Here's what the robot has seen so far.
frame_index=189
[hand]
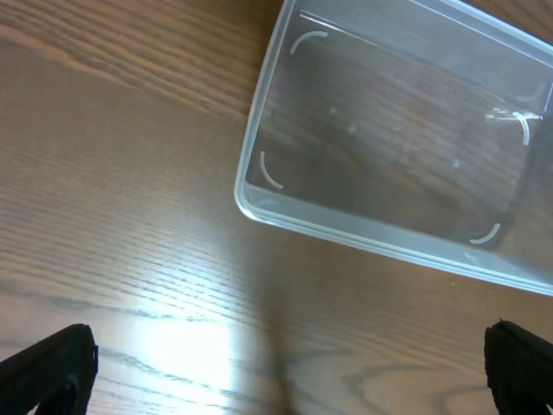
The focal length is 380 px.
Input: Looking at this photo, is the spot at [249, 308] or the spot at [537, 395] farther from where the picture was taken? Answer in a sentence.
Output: My answer is the spot at [249, 308].
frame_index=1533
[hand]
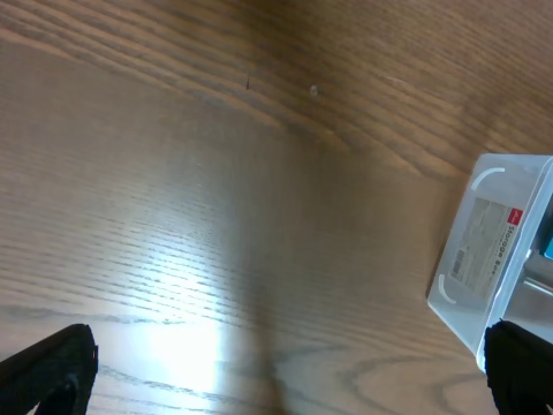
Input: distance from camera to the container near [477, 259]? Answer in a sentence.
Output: The depth is 0.312 meters.
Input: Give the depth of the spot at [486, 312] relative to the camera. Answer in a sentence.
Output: The spot at [486, 312] sits about 0.271 meters away.
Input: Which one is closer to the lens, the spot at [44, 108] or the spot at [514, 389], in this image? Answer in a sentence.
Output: The spot at [514, 389] is the nearer one.
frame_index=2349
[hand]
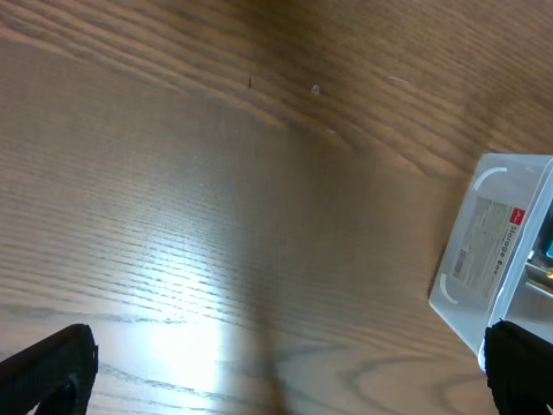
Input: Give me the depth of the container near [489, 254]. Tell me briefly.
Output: Approximately 0.296 meters.
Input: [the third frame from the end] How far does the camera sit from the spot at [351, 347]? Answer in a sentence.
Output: It's roughly 0.393 meters from the lens.
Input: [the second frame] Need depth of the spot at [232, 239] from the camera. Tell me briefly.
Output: Approximately 0.324 meters.
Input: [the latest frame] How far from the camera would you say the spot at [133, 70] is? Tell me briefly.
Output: Somewhere near 0.282 meters.
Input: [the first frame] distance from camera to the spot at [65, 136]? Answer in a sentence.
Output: I'd say 0.323 meters.
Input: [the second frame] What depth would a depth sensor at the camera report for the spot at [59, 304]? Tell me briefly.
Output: About 0.310 meters from the camera.
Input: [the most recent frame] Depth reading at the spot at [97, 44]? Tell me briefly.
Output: 0.275 meters, roughly.
